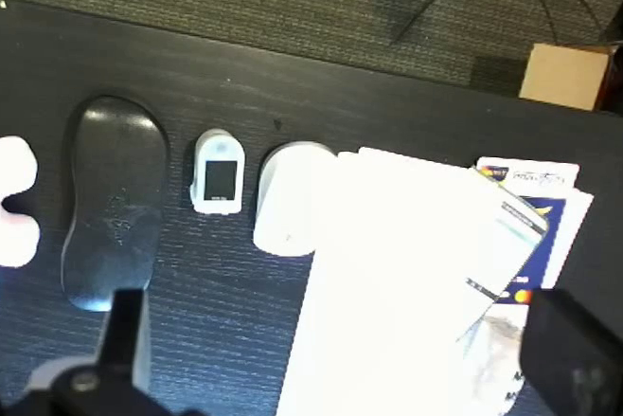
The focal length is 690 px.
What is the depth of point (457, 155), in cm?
57.7
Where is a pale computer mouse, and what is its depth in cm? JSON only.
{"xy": [300, 164], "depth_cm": 53.6}
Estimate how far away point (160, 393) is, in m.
0.63
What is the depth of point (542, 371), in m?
0.15
